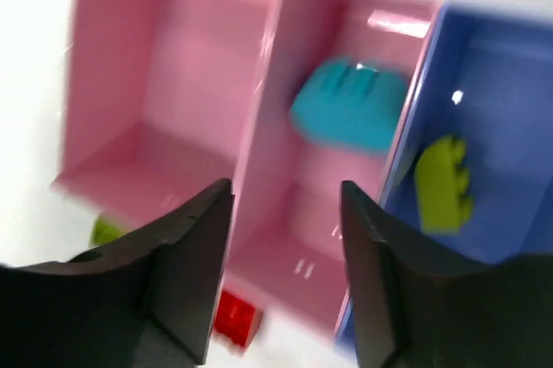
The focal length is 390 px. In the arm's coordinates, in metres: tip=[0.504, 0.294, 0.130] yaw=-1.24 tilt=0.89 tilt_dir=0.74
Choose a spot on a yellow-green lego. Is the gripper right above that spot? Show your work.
Yellow-green lego: pixel (442, 181)
Where the gripper would land: (364, 157)
Offset right in the image ~ 0.050 m
Offset up in the image ~ -0.006 m
Image right, in the arm's axes = (cos(yaw), sin(yaw)) = (cos(-1.24), sin(-1.24)) = (0.325, -0.946)
Image up, in the arm's axes = (-sin(yaw), cos(yaw)) = (0.946, 0.325)
Move = offset right * image right + offset up * image up = 0.050 * (0.325, -0.946) + (-0.006) * (0.946, 0.325) = (0.011, -0.049) m
Goal = tip + move = (0.504, 0.294) + (0.011, -0.049) = (0.515, 0.245) m
Distance to move = sqrt(0.011**2 + (-0.049)**2) = 0.050 m
Lined up (within 0.02 m)? 0.050 >= 0.02, so no
